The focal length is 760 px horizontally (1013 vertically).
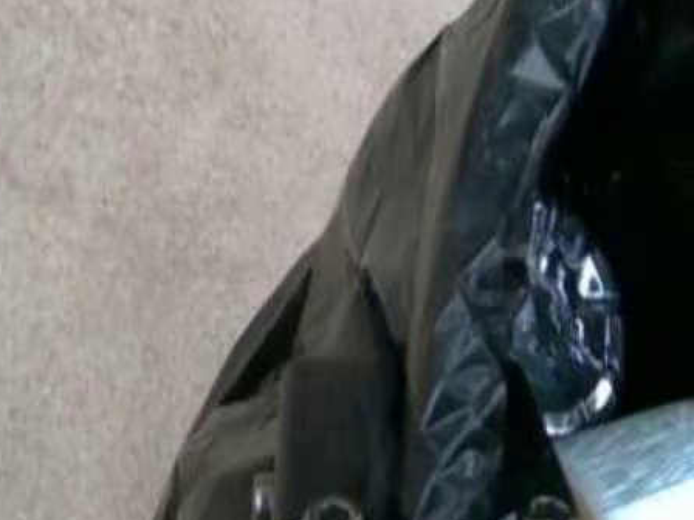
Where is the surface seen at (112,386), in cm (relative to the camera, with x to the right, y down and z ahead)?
(-13.8, 5.6, 43.8)

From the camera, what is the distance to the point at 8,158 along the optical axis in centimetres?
45.9

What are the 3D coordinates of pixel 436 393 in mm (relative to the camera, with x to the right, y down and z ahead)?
(11, 13, 94)

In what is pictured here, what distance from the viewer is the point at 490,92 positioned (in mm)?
101

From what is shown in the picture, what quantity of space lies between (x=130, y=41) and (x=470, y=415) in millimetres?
489

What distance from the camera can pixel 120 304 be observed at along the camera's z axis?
0.459 m

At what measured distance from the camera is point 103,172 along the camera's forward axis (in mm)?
487

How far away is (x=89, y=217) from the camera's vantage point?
1.545 feet

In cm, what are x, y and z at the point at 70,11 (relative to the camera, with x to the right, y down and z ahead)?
(-18.9, -12.7, 52.2)

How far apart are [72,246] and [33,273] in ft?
0.089

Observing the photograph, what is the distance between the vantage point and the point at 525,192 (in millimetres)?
99

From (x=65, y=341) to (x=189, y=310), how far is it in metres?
0.079

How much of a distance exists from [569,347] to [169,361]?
1.077 ft

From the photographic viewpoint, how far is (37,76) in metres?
0.490

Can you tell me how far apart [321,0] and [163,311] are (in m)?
0.270

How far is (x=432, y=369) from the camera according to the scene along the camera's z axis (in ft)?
0.311

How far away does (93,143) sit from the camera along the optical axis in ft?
1.613
